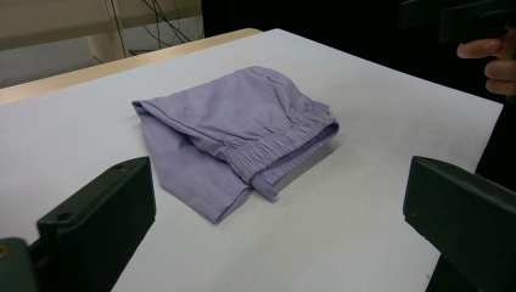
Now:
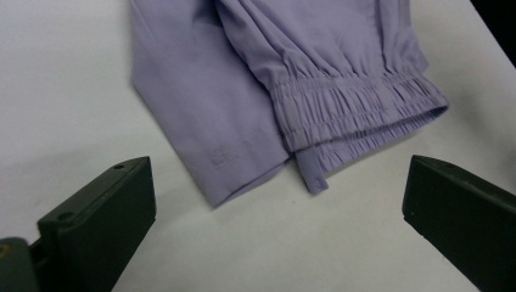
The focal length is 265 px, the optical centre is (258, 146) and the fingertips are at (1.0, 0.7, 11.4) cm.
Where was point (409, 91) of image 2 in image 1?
[308, 126]
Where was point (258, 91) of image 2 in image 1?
[222, 164]
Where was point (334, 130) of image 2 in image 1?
[265, 163]
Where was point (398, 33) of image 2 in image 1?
[293, 102]
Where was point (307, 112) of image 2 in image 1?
[246, 161]
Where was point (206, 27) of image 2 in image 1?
[187, 148]
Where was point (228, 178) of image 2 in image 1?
[217, 206]
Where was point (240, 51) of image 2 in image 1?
[205, 150]
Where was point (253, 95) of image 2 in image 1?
[220, 166]
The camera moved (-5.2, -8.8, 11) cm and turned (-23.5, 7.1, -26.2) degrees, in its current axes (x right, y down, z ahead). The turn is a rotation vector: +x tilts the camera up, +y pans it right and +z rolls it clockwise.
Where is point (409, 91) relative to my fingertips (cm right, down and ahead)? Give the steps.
Same point in image 1: (308, 126)
Lens distortion: small
Without the rotation = (308, 126) rotated by (23.5, -7.1, 26.2) degrees = (309, 32)
Shift in x = 309 - 409 = -100 px
Pixels from centre = 309 - 258 = 51 px
Depth = (focal length · move right - pixels from centre · move ahead) / shift = (265 · (-5.2) - 51 · 11) / (-100) = (-1378 - 561) / (-100) = -1939 / (-100) = 19.4 cm
Right of the camera = (x - centre x) · depth / focal length = (409 - 258) · 19.4 / 265 = 11.1 cm
Down from the camera = (y - centre y) · depth / focal length = (91 - 146) · 19.4 / 265 = -4.0 cm
From the fingertips = (right, down, depth) - fingertips = (11.1, -4.0, 19.4) - (1.0, 0.7, 11.4) = (10.1, -4.7, 8.0) cm
Is that point where the fingertips would close? no
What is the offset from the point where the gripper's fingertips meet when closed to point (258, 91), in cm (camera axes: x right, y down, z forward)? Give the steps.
Same point in image 1: (222, 164)
Lens distortion: small
Without the rotation = (222, 164) rotated by (23.5, -7.1, 26.2) degrees = (206, 26)
Shift in y = 26 - 91 = -65 px
Pixels from centre = 26 - 146 = -120 px
Depth = (focal length · move down - pixels from centre · move ahead) / shift = (265 · (-8.8) - (-120) · 11) / (-65) = (-2332 - (-1320)) / (-65) = -1012 / (-65) = 15.6 cm
Right of the camera = (x - centre x) · depth / focal length = (258 - 258) · 15.6 / 265 = 0.0 cm
Down from the camera = (y - centre y) · depth / focal length = (91 - 146) · 15.6 / 265 = -3.2 cm
From the fingertips = (right, down, depth) - fingertips = (0.0, -3.2, 15.6) - (1.0, 0.7, 11.4) = (-1.0, -3.9, 4.2) cm
Is that point where the fingertips would close? no
